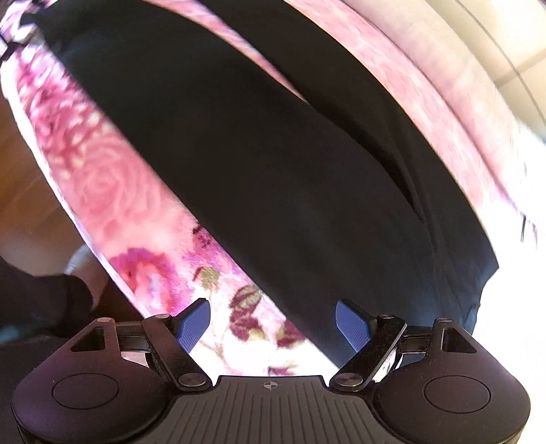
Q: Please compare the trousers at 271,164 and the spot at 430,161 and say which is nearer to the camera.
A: The trousers at 271,164.
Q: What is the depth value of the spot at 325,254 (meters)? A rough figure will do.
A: Approximately 0.29 meters.
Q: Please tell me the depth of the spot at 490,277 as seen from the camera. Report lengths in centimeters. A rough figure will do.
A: Approximately 44 centimeters.
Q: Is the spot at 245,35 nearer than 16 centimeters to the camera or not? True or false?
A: False.
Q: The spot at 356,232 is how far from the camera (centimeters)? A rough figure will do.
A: Approximately 31 centimeters.
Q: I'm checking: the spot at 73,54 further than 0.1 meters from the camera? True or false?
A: True.
